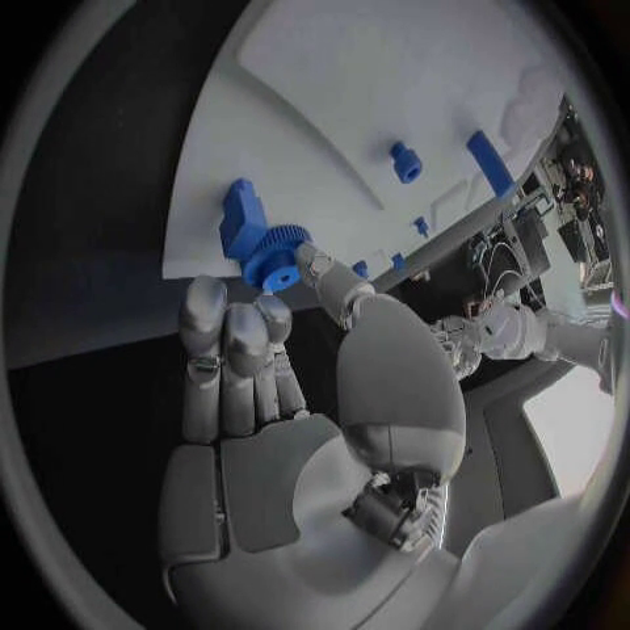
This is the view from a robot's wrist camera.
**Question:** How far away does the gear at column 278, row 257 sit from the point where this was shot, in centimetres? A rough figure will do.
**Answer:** Approx. 12 centimetres

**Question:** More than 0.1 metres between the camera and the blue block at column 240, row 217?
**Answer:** No

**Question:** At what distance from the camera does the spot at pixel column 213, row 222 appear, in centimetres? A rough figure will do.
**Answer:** Approx. 9 centimetres

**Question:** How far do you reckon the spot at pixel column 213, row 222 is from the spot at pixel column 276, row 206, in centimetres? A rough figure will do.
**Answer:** Approx. 4 centimetres

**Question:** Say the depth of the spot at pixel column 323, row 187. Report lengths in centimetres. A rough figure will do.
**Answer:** Approx. 10 centimetres

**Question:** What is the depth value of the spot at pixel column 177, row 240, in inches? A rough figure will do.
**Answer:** Approx. 3 inches

